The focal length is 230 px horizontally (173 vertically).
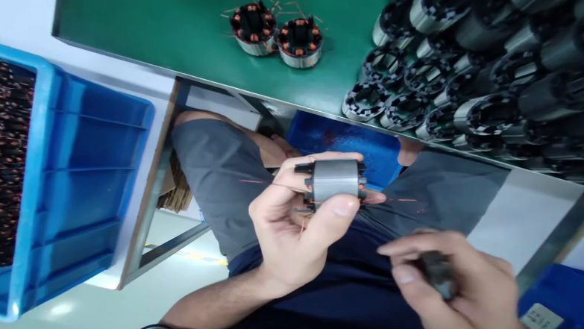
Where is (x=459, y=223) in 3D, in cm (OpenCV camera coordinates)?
(28.3, 13.0, 36.1)

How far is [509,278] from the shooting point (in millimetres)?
128

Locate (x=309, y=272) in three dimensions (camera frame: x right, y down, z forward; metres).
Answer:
(0.012, 0.102, 0.151)

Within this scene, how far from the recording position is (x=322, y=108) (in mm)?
331

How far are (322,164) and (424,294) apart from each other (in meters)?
0.134

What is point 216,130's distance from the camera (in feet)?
1.449

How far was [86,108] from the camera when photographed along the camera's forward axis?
345 mm

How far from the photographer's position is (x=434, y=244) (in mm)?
134

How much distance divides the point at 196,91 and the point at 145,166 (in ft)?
2.130

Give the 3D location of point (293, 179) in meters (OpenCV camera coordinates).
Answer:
(0.001, 0.013, 0.155)

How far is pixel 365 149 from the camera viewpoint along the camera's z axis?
107.4cm

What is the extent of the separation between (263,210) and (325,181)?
6.3cm

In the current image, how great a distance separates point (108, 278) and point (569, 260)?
3.167 ft

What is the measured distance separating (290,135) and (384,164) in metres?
0.460

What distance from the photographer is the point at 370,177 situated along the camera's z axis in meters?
1.050

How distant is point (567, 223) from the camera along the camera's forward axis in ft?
1.397

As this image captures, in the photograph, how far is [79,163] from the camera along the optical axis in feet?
1.188
